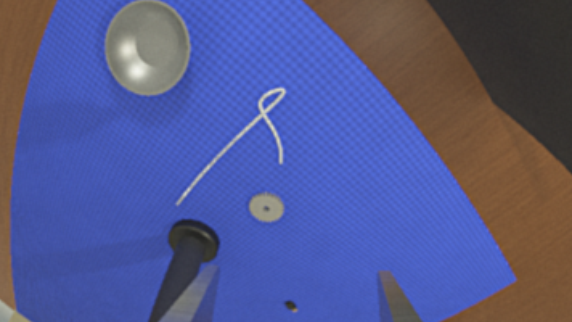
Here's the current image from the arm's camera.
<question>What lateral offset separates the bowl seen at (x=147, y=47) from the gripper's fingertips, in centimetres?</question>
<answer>19.4cm left.</answer>
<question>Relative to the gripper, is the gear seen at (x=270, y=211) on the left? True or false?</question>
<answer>true</answer>
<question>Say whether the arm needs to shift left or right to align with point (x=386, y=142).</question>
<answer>Right.</answer>
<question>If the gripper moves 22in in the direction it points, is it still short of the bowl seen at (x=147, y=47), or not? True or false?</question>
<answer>false</answer>
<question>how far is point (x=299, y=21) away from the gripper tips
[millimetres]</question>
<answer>My estimate: 266mm.</answer>
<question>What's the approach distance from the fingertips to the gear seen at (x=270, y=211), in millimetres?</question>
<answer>244mm more.</answer>
